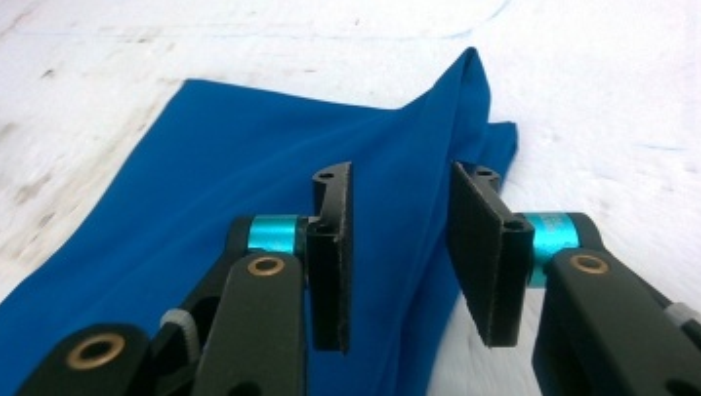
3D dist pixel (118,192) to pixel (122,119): 5.7 cm
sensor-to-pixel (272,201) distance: 17.3 cm
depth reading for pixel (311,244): 7.8 cm
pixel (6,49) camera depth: 34.4 cm
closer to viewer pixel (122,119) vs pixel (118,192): Pixel (118,192)
